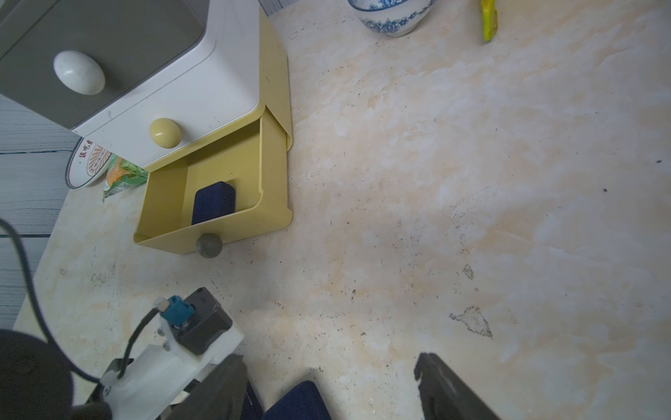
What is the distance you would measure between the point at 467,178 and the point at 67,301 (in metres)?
0.64

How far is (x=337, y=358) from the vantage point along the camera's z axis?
0.22 m

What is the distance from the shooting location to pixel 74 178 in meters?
0.54

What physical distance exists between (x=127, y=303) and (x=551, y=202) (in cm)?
52.7

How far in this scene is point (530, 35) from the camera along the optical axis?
0.24 metres

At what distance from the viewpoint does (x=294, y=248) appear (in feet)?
0.89

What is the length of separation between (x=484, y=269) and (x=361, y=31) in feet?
1.10

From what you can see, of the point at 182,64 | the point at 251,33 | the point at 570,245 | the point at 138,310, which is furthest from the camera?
the point at 138,310

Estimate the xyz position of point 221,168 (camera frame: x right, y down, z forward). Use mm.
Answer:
(-167, -78, 357)

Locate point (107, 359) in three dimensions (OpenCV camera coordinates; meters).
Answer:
(-0.319, 0.178, 0.332)

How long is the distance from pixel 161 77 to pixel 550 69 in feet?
1.20

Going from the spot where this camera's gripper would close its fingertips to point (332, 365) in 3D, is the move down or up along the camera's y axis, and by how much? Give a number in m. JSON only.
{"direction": "down", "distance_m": 0.071}

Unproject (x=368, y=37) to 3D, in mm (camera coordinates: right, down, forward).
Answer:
(51, -240, 326)

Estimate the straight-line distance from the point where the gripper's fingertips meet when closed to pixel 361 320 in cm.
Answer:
13.1

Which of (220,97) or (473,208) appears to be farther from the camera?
(220,97)

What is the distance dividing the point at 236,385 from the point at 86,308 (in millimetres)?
480

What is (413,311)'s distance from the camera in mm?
205

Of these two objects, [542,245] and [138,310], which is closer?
[542,245]

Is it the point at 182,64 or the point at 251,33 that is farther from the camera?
the point at 251,33

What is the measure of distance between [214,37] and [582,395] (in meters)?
0.38

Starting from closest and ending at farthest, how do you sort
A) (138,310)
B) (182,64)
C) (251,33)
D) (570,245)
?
1. (570,245)
2. (182,64)
3. (251,33)
4. (138,310)

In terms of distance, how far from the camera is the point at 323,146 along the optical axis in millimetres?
297

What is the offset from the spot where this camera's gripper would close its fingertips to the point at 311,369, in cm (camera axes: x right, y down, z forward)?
(-2.0, 7.8, 12.8)

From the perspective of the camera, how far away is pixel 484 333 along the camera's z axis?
0.599 ft

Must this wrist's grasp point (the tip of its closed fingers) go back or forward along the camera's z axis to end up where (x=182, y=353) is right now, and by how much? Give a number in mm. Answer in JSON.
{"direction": "forward", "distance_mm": 67}

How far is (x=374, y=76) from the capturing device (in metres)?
0.30

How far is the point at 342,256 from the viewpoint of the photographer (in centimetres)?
24.5
